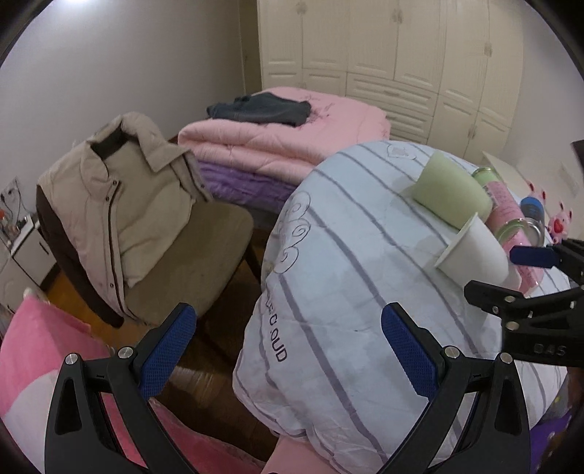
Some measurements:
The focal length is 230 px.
What distance separates the beige jacket at (120, 215) from the camera? Give it in centimeters.
=> 49.5 centimeters
Which is at a greater distance from the camera, the point at (288, 247) or the point at (184, 107)?
=> the point at (184, 107)
Distance of the point at (370, 410) from the lens? Give it in centimeters.
=> 12.2 centimeters
How far is the point at (317, 424) from where the picture was taken? Give it in centimeters.
=> 13.8 centimeters
How far away from the viewer does the point at (423, 357) sit? Give it in centimeters.
=> 6.4 centimeters
How far does the camera sit from the point at (310, 139)? Give it in centimeters.
=> 77.4 centimeters
